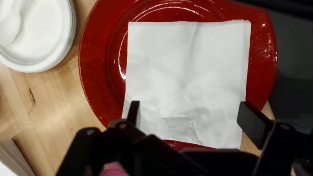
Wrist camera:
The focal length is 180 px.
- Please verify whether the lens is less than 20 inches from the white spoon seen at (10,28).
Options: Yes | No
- Yes
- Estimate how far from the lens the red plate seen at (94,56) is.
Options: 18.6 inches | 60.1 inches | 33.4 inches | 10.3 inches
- 10.3 inches
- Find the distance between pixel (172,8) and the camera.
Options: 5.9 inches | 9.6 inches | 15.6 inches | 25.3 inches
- 9.6 inches
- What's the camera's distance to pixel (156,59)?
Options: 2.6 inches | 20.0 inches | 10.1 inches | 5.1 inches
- 10.1 inches
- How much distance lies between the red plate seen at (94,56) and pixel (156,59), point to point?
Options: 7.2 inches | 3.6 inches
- 3.6 inches
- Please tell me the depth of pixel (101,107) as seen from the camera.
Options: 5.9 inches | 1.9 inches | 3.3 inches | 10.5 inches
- 10.5 inches
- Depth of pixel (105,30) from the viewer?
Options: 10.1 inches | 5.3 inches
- 10.1 inches
